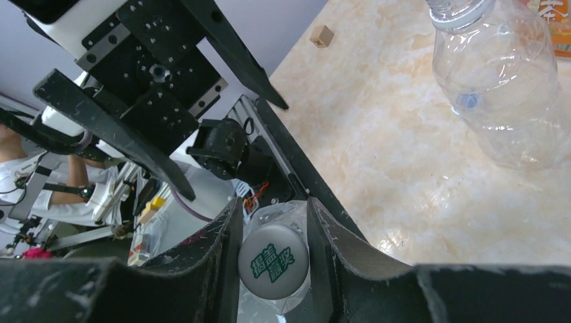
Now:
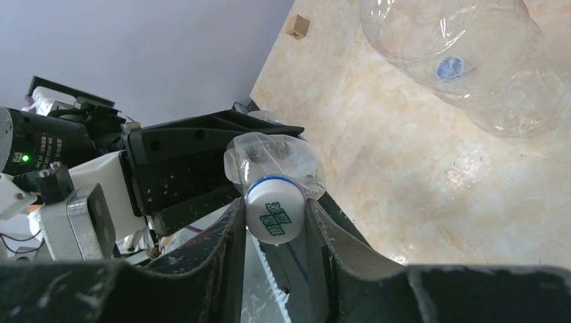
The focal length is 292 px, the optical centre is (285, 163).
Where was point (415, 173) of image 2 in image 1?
[422, 187]
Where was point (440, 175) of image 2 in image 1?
[444, 192]
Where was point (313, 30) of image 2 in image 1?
[336, 43]
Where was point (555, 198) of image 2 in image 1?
[542, 223]
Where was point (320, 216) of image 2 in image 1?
on the gripper
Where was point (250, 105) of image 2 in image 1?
[258, 100]
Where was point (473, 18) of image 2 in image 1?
[525, 67]
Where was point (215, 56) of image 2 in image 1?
hidden
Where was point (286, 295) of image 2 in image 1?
hidden
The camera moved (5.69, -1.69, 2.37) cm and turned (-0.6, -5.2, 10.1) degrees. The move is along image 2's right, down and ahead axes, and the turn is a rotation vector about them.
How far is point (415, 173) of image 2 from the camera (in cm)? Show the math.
Same point in image 1: (422, 187)
Lens distortion: small
Without the rotation = (422, 187) rotated by (0.6, 5.2, -10.1) degrees = (458, 157)
Parallax in x = 458 - 415 = 43 px
Pixels from centre = 458 - 285 = 173 px
Depth = (focal length * move right - pixels from centre * move ahead) / parallax = (292 * 5.69 - 173 * 2.37) / 43 = (1661.48 - 410.01) / 43 = 1251.47 / 43 = 29.1 cm
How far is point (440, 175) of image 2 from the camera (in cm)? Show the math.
Same point in image 1: (444, 192)
Lens distortion: small
Without the rotation = (444, 192) rotated by (0.6, 5.2, -10.1) degrees = (483, 158)
Parallax in x = 483 - 440 = 43 px
Pixels from centre = 483 - 285 = 198 px
Depth = (focal length * move right - pixels from centre * move ahead) / parallax = (292 * 5.69 - 198 * 2.37) / 43 = (1661.48 - 469.26) / 43 = 1192.22 / 43 = 27.7 cm
